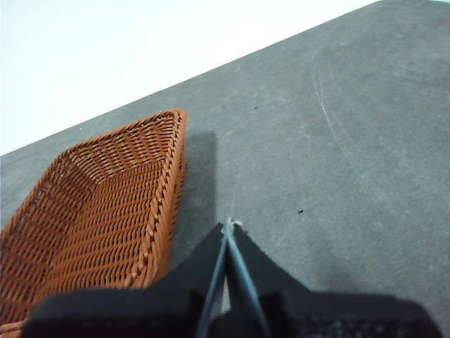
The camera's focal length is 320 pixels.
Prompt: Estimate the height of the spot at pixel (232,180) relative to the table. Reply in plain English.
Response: It's 0.0 centimetres up.

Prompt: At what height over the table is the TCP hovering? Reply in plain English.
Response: The drop is 11.8 centimetres.

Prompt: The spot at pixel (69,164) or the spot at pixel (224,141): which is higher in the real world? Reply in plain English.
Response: It's the spot at pixel (69,164).

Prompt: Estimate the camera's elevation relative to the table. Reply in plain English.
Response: It's 21.2 centimetres up.

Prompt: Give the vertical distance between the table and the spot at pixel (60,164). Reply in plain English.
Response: Its height is 6.7 centimetres.

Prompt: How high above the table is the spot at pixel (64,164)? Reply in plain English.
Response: Its height is 6.3 centimetres.

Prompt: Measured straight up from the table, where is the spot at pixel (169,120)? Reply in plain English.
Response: Its height is 5.2 centimetres.

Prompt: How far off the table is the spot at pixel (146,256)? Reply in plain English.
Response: It's 6.4 centimetres up.

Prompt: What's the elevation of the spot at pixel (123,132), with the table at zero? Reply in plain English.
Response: It's 5.9 centimetres up.

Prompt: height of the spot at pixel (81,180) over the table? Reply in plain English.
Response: It's 3.5 centimetres up.

